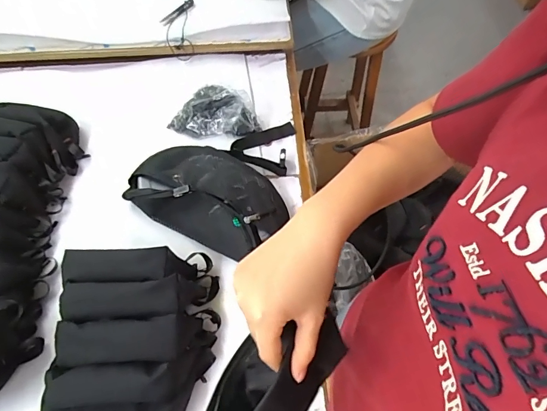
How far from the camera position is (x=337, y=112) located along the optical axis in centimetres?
156.3

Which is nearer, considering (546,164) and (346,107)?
(546,164)

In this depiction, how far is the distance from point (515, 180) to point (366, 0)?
0.885m

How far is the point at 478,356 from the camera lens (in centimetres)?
21.0

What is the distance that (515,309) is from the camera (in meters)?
0.196

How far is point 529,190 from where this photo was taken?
0.208m

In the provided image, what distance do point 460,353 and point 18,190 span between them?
2.044ft

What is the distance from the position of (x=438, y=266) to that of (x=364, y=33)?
34.57 inches

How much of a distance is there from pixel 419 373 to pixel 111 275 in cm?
38.8

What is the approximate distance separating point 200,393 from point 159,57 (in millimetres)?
644

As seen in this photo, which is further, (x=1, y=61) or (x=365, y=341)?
(x=1, y=61)

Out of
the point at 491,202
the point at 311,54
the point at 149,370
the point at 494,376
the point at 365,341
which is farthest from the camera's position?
the point at 311,54

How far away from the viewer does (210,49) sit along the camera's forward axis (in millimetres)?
782

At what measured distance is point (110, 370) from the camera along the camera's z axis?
1.458 ft

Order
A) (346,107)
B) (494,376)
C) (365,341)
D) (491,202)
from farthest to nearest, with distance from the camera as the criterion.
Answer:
(346,107)
(365,341)
(491,202)
(494,376)

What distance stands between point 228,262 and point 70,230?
273 millimetres

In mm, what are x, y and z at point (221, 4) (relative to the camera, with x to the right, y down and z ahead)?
(-114, -437, 816)

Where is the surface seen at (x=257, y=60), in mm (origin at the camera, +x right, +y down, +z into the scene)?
(-36, -314, 812)

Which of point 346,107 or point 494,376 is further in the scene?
point 346,107

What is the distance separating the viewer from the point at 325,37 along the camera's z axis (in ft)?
3.156

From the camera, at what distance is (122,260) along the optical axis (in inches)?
19.65

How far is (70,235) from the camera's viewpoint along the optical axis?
0.605 meters

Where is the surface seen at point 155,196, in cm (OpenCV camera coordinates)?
(-17.9, -1.3, 56.5)
